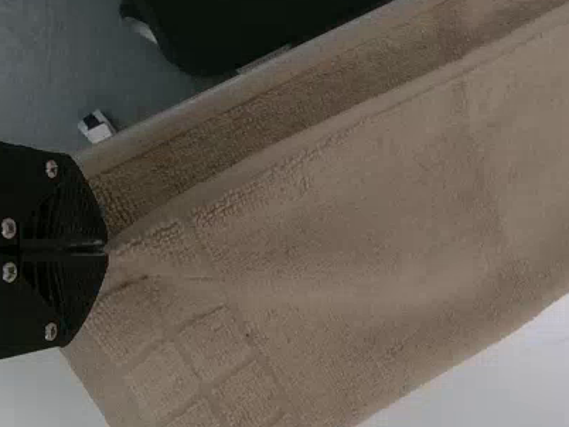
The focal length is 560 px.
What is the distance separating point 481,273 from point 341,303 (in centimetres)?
8.3

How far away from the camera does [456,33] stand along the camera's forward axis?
0.872 feet

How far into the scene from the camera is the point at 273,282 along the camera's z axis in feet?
0.779

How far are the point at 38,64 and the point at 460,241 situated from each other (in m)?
0.858

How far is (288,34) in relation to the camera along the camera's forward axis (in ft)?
2.400

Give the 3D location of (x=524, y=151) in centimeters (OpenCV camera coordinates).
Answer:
(12.2, -3.1, 28.4)

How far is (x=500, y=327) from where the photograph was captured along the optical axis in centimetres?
29.3

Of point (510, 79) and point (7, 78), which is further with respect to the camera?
point (7, 78)

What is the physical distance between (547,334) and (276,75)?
0.723ft

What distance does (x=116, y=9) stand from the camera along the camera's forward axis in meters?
0.956

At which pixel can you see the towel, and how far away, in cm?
(399, 238), 26.4 cm

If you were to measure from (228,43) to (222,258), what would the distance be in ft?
1.738

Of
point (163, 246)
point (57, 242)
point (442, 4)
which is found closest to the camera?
point (57, 242)

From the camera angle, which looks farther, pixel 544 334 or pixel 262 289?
pixel 544 334

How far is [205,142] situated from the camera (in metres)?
0.238

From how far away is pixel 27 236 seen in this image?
136 millimetres

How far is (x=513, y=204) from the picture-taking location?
0.287m

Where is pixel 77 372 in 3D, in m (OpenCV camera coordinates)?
(-0.084, 0.065, 0.222)
